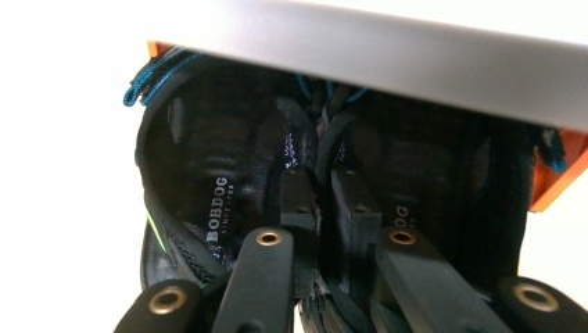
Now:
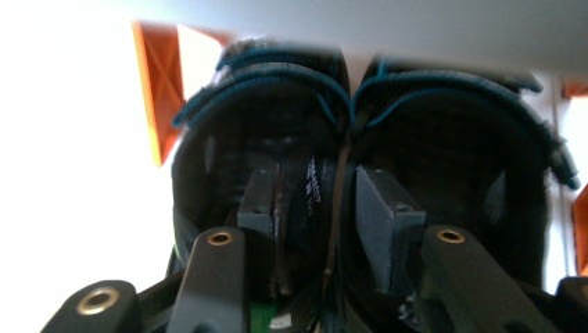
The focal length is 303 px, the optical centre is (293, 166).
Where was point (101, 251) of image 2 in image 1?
[125, 185]
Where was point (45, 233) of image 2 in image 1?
[74, 170]
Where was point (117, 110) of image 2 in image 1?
[123, 55]
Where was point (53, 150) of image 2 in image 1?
[69, 95]
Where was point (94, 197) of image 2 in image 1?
[113, 138]
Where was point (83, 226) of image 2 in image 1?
[107, 164]
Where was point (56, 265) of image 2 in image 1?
[88, 197]
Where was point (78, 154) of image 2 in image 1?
[92, 99]
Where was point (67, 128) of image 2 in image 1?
[78, 73]
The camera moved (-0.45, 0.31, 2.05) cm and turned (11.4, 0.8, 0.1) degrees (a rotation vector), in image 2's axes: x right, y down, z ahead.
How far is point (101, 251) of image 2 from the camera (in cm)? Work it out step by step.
Match in image 1: (125, 185)
Lens distortion: small
Without the rotation = (125, 185) rotated by (-11.4, -0.8, -0.1) degrees = (114, 248)
Shift in x = 114 - 101 = 13 px
Pixels from centre = 114 - 293 = -179 px
Depth = (focal length * move right - pixels from centre * move ahead) / shift = (303 * (-0.45) - (-179) * 2.05) / 13 = (-136.35 - (-366.95)) / 13 = 230.6 / 13 = 17.7 cm
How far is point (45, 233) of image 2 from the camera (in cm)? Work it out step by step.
Match in image 1: (74, 170)
Lens distortion: small
Without the rotation = (74, 170) rotated by (-11.4, -0.8, -0.1) degrees = (62, 232)
Shift in x = 62 - 45 = 17 px
Pixels from centre = 62 - 293 = -231 px
Depth = (focal length * move right - pixels from centre * move ahead) / shift = (303 * (-0.45) - (-231) * 2.05) / 17 = (-136.35 - (-473.55)) / 17 = 337.2 / 17 = 19.8 cm
